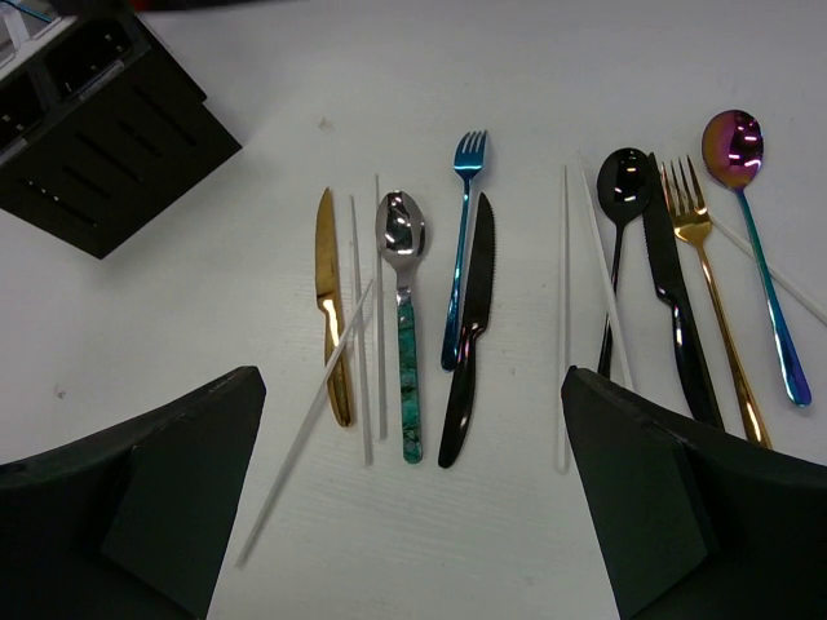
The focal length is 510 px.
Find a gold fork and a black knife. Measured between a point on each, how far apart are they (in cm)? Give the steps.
Gold fork: at (690, 216), depth ≈ 35.4 cm
Black knife: at (481, 271), depth ≈ 38.6 cm
Offset in the image plane ≈ 14.7 cm
Depth offset = 38.6 - 35.4 = 3.2 cm
Total distance = sqrt(offset in the image plane^2 + depth offset^2) = sqrt(14.7^2 + 3.2^2) = 15.0 cm
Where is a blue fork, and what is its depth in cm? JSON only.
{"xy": [469, 155], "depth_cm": 41.1}
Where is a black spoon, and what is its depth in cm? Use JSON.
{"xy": [624, 186], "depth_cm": 36.2}
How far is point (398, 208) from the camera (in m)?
0.402
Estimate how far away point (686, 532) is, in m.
0.080
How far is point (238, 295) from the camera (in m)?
0.450
